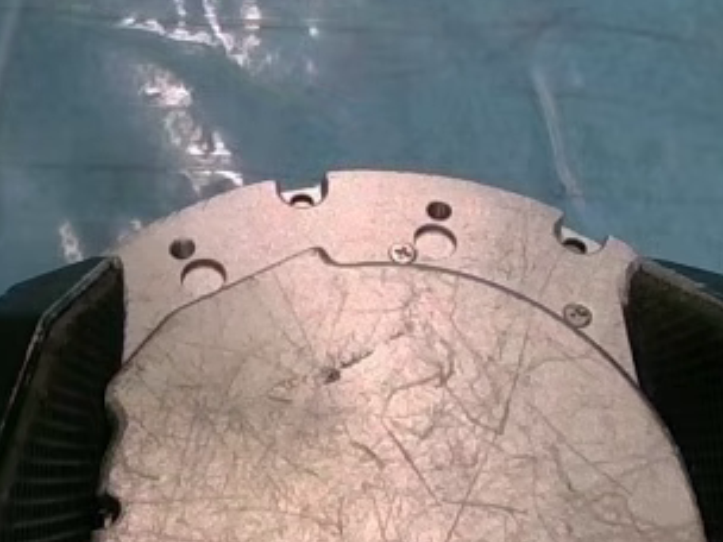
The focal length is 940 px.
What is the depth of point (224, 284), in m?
0.103
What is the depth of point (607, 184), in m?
0.165
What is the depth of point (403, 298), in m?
0.095
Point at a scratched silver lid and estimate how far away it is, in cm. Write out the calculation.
Position in the image: (405, 540)
Endpoints: (108, 470), (681, 470)
Apparent size = 681 - 108 = 573 px
True size ≈ 5.0 cm
Distance from the camera = focal length × true size / apparent size = 940 × 5.0 / 573 = 8.2 cm
